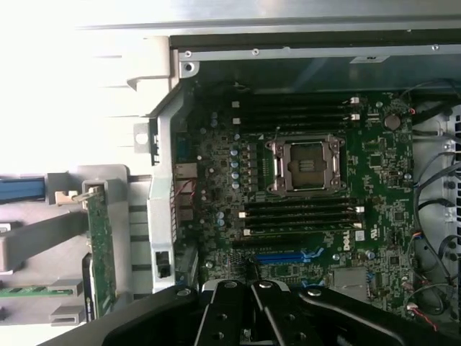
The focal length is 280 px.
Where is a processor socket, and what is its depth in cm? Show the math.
Position in the image: (306, 160)
Opposite edges: (274, 166), (339, 165)
Span in the image = √((339 − 274)² + (166 − 165)²) = 65 px
Actual span ≈ 8.4 cm
Distance from the camera = focal length × actual span ÷ span in the image = 280 × 8.4 ÷ 65 = 36.2 cm
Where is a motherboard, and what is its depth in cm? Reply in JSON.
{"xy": [293, 184], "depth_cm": 35.9}
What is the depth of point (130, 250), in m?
0.375
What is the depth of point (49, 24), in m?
0.364
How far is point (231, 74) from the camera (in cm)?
26.4
